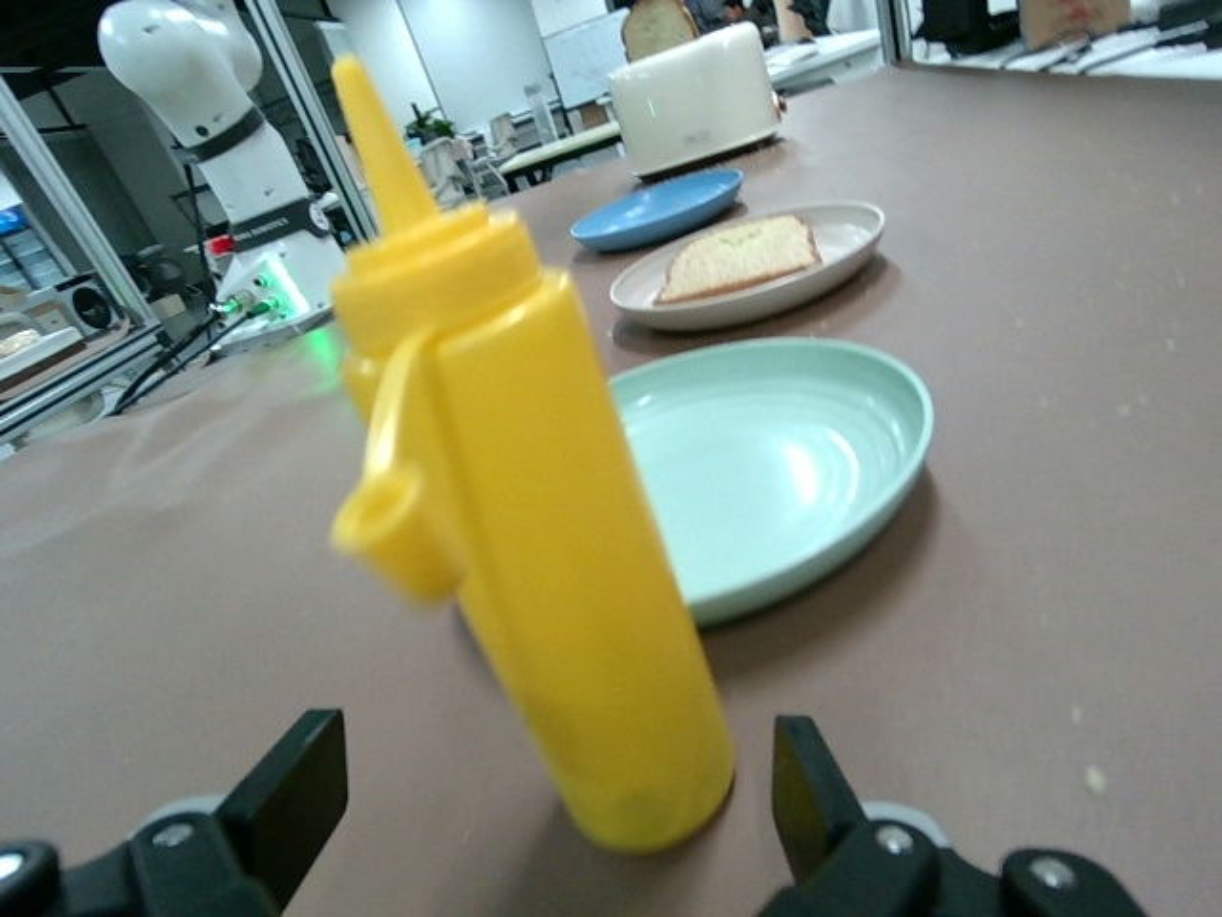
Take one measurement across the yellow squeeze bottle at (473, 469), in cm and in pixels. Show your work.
Real size ≈ 17.0 cm
Opposite edges: (334, 73), (606, 844)
Size in the image = √((606 - 334)² + (844 - 73)²) = 818 px
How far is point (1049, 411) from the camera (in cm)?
28.8
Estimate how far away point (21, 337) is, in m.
1.69
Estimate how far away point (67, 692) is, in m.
0.34
